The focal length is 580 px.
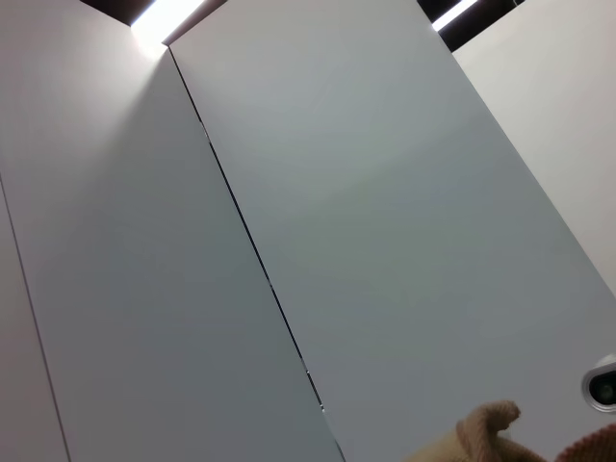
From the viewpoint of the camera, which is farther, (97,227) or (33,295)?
(97,227)

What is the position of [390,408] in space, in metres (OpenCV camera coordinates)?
(0.127, 0.251, 0.843)

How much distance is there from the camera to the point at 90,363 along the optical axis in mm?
589

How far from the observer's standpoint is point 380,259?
0.887 metres

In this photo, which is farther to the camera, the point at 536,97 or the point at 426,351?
the point at 536,97

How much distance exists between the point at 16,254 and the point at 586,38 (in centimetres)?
155.7

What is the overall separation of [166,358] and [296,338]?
288 millimetres

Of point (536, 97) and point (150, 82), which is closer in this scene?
point (150, 82)

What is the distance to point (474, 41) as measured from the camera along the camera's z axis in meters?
1.741

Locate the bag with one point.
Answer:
[491,434]

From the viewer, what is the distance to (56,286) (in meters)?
0.603

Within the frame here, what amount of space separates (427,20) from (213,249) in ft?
1.612

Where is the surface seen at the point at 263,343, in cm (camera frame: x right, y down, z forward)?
(-5.6, 16.2, 86.4)

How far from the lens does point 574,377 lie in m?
0.743

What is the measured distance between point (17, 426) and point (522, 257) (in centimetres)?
62.7

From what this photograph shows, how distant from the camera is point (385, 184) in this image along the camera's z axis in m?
0.904

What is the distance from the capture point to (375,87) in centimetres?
94.1

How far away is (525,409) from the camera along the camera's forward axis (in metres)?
0.762
